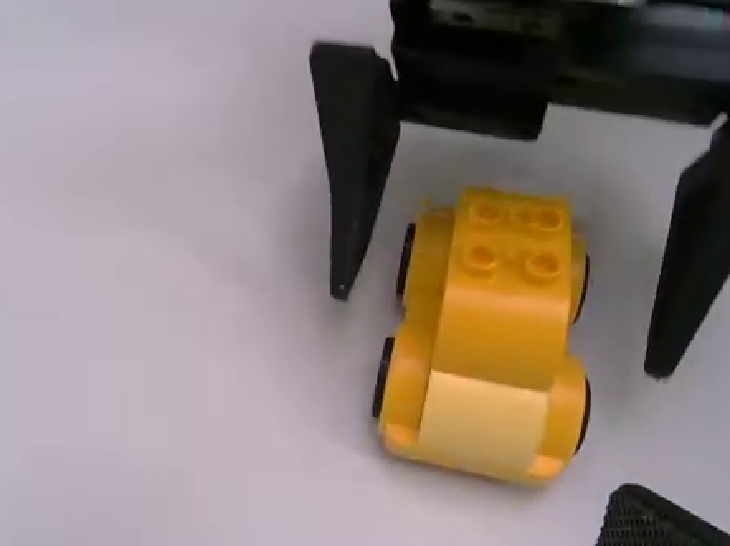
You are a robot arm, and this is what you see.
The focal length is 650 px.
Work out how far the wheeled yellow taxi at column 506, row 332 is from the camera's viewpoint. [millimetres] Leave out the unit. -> 166
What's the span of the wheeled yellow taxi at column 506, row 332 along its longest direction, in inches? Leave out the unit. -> 3.2
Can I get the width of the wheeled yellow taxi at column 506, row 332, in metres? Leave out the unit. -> 0.049
